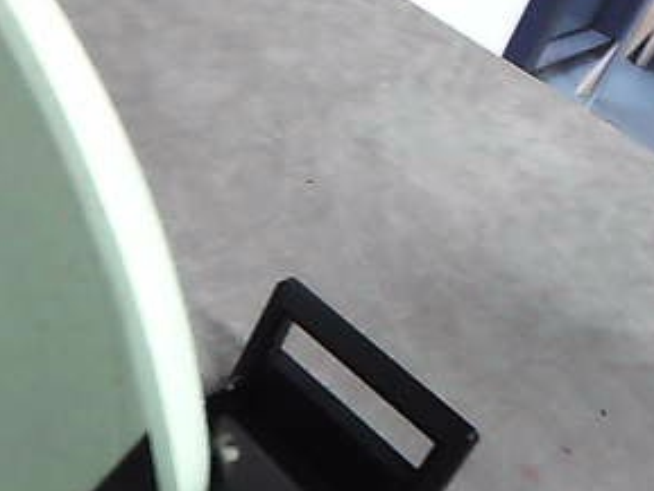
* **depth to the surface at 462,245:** 29.4 inches.
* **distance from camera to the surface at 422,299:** 26.7 inches.
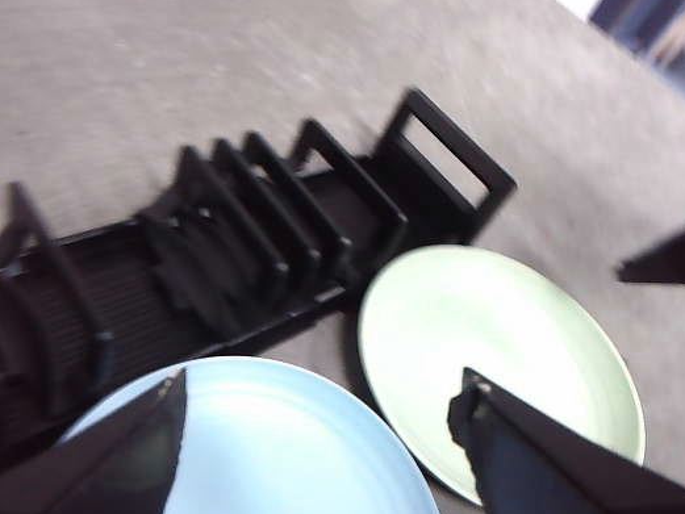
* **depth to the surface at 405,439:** 13.6 inches.
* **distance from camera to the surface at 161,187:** 17.0 inches.
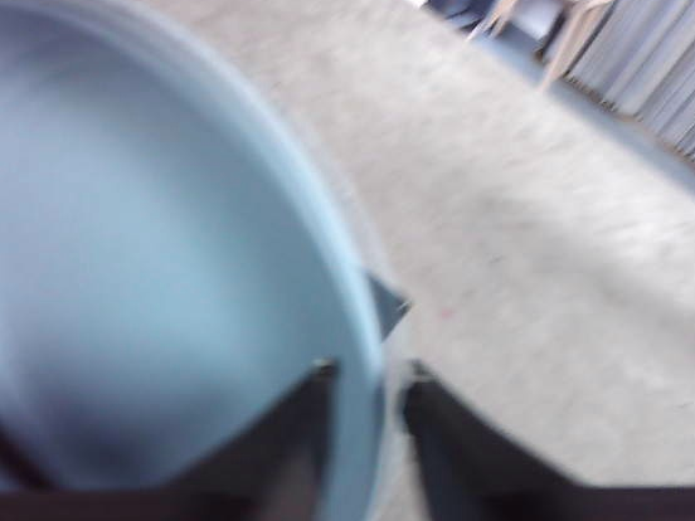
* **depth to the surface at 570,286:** 19.0 inches.
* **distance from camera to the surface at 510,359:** 15.6 inches.
